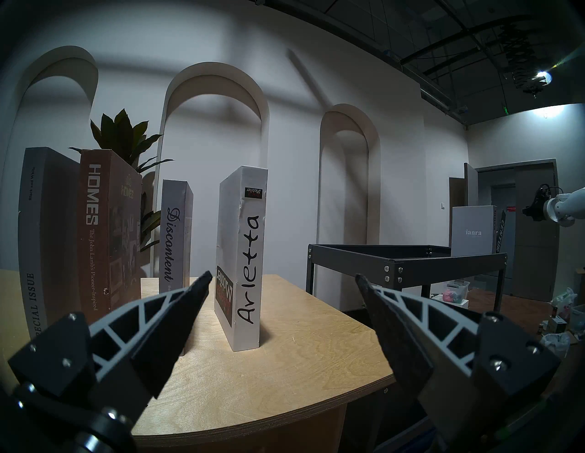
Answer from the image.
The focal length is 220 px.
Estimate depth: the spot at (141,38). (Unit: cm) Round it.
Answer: 131 centimetres
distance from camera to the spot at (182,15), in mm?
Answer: 1431 millimetres
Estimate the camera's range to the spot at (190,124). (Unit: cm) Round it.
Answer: 168 centimetres
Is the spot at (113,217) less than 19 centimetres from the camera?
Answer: no
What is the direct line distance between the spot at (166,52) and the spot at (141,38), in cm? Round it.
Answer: 24 centimetres
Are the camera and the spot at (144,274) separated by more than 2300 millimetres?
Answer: no
